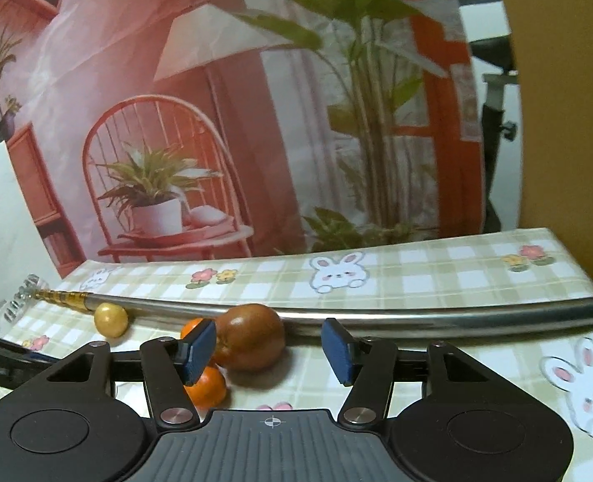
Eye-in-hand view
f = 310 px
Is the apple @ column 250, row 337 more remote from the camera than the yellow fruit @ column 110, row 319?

Nope.

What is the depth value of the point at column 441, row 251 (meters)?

About 0.384 m.

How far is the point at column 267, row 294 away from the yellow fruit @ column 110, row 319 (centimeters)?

About 20.3 cm, straight-line.

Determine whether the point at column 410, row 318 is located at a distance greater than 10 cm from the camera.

Yep.

